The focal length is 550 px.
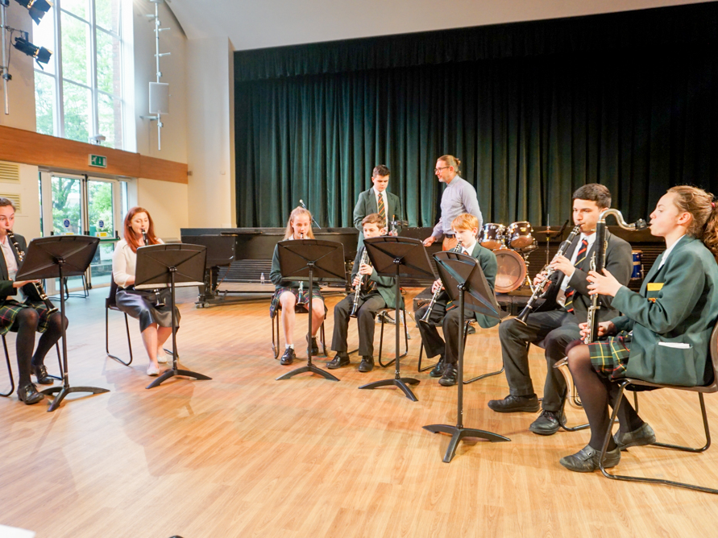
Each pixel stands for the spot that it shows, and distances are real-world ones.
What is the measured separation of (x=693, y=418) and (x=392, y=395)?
66.0 inches

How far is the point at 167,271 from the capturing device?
3531mm

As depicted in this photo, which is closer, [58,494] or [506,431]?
[58,494]

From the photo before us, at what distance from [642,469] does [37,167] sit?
8186 millimetres

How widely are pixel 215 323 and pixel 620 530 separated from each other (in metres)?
4.64

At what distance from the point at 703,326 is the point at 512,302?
3951mm

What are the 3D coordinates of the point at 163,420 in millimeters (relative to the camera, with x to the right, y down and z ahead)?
(-1086, 838, 3051)

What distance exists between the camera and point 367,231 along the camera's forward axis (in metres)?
4.24

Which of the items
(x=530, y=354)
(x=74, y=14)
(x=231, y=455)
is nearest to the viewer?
(x=231, y=455)

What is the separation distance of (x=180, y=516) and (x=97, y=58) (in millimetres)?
8897

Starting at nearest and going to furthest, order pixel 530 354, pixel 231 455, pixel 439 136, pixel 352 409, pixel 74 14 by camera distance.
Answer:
pixel 231 455 → pixel 352 409 → pixel 530 354 → pixel 74 14 → pixel 439 136

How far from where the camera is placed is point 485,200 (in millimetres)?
10032

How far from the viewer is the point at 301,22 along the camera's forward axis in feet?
31.0

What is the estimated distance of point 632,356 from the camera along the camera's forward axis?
7.40 ft

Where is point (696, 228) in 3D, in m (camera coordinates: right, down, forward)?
(1.34, -0.16, 2.22)

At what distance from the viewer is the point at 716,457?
2.58 metres

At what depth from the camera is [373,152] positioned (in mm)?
10586

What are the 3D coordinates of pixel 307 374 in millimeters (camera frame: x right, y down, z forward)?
(-369, 757, 3950)

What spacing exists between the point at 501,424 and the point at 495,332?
2.57 meters

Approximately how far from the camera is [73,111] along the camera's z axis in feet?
27.9

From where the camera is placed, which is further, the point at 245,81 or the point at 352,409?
the point at 245,81

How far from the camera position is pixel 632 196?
9.48 metres

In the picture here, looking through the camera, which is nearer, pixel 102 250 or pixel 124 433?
pixel 124 433
